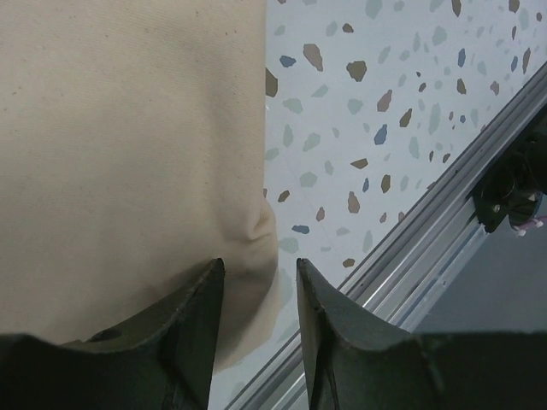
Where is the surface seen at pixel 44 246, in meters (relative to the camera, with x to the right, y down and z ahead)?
(-0.104, 0.017, 0.145)

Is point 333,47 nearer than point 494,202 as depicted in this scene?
Yes

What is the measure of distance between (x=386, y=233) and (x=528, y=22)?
0.931ft

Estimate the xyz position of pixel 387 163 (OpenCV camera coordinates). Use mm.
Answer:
(92, -38, 283)

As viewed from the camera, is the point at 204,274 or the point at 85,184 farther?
the point at 85,184

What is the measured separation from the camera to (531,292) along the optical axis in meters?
0.530

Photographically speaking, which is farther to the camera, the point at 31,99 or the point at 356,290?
the point at 356,290

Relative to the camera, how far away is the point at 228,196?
0.164m

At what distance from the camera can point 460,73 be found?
30.9 centimetres

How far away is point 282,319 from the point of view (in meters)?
0.258

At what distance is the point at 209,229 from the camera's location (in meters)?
0.167

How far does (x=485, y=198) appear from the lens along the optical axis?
0.368 m

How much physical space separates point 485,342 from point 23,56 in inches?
6.85

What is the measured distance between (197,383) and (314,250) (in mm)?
175

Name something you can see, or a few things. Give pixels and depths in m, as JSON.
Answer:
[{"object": "pack", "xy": [128, 128], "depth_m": 0.150}]

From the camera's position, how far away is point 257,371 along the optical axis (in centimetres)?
25.7

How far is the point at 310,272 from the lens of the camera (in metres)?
0.123

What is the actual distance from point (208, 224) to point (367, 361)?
0.429ft
